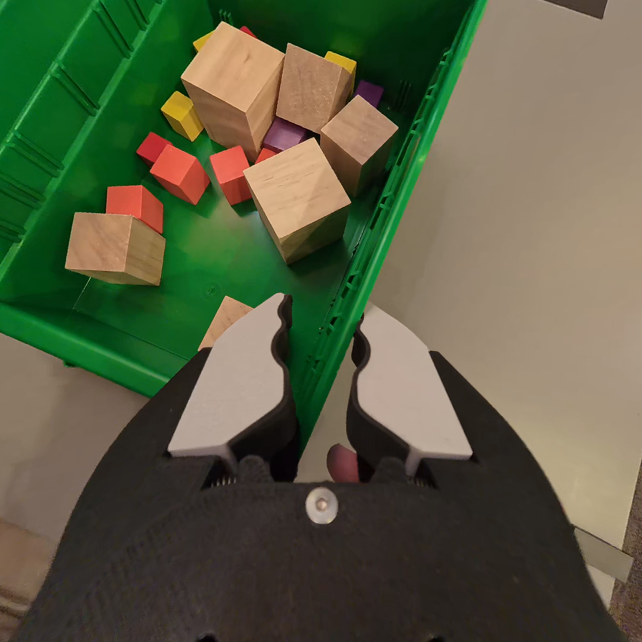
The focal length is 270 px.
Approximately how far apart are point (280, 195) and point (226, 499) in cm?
16.1

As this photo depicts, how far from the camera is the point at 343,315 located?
122 mm

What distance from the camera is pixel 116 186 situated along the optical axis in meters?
0.19

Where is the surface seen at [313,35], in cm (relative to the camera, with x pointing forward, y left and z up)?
(20.4, 0.5, 21.6)

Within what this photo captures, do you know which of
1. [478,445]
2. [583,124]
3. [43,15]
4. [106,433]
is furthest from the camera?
[583,124]

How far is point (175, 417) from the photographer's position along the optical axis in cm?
6.9

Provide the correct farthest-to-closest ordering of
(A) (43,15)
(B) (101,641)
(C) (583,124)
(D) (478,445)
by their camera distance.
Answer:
(C) (583,124)
(A) (43,15)
(D) (478,445)
(B) (101,641)

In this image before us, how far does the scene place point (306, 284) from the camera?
0.697 ft

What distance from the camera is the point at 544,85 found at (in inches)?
9.31

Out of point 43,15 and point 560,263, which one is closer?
point 43,15

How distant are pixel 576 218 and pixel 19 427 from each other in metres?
0.46

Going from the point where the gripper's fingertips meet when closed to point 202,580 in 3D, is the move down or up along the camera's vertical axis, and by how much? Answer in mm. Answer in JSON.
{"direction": "down", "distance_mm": 49}

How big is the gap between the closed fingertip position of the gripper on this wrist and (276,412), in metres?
0.08

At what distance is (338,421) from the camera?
0.662 ft

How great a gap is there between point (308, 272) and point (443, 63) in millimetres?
143

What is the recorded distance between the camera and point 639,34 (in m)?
0.24

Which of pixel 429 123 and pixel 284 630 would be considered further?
pixel 429 123

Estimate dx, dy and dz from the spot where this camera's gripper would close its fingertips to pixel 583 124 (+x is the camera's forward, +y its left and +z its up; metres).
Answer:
(0.088, -0.225, 0.159)

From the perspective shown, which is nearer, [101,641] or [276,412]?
[101,641]

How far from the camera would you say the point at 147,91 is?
0.20m

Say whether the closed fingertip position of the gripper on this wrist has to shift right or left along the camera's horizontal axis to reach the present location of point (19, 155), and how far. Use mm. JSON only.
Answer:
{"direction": "left", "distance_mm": 168}

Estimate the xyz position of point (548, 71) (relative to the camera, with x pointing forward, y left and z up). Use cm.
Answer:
(23.8, -20.1, 22.1)

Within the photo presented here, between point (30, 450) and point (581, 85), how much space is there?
1.760 feet

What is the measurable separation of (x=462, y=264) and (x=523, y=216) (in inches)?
2.59

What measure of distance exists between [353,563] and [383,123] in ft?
0.75

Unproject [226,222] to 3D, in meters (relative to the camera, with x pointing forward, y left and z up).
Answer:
(0.218, 0.076, 0.080)

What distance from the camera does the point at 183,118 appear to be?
0.21m
